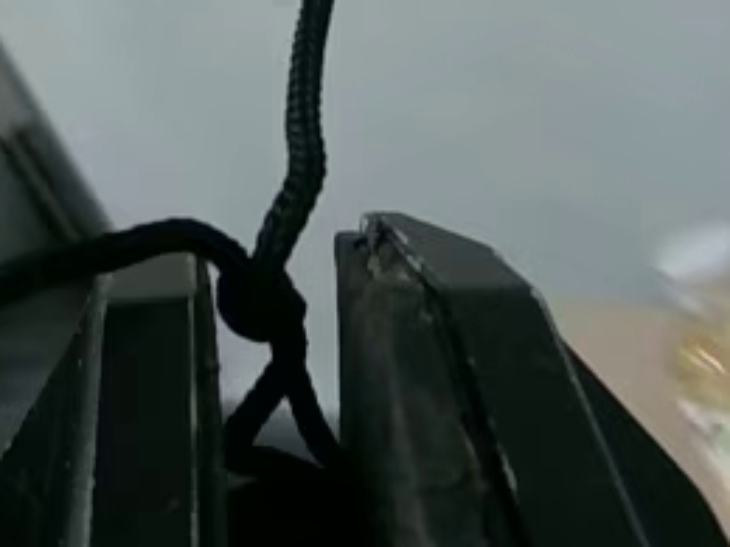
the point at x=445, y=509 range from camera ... 7 cm
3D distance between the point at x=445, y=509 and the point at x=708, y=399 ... 41 cm
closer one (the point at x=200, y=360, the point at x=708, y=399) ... the point at x=200, y=360
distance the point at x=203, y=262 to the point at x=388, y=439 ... 2 cm
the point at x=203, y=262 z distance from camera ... 9 cm
